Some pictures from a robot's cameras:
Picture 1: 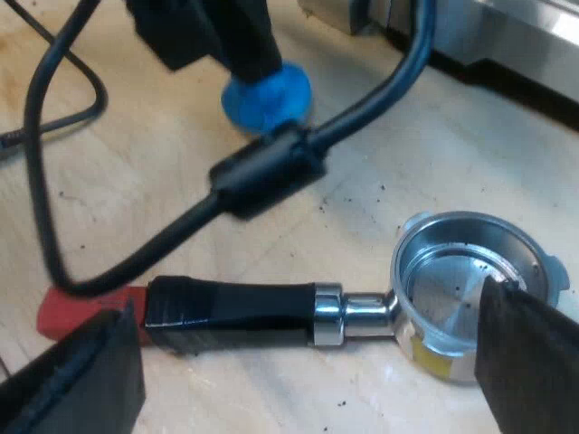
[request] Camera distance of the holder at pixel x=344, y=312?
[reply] 22.1 centimeters, roughly.
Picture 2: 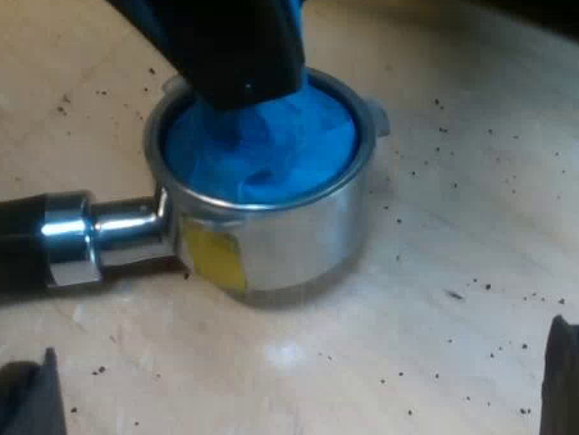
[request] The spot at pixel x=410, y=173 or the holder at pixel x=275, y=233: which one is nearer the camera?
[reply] The holder at pixel x=275, y=233 is closest.
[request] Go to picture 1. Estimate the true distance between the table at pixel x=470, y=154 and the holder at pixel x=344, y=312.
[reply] Straight line: 12.3 centimeters.
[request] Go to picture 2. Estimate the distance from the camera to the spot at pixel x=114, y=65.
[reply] It's roughly 28.0 centimeters from the lens.
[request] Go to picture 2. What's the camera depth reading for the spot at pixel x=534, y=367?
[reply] It's roughly 20.7 centimeters from the lens.
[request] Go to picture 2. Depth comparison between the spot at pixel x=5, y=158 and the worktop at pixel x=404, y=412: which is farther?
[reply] The farther one is the spot at pixel x=5, y=158.
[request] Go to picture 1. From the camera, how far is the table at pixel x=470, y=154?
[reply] It's 29.0 centimeters away.
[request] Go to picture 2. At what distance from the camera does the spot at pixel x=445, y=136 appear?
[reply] Close to 25.5 centimeters.
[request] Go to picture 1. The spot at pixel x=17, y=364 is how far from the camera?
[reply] About 25.1 centimeters from the camera.
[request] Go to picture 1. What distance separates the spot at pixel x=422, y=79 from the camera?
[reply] 32.5 centimeters or so.
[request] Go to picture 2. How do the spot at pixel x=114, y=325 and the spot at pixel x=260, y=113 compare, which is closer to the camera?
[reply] The spot at pixel x=260, y=113 is nearer.
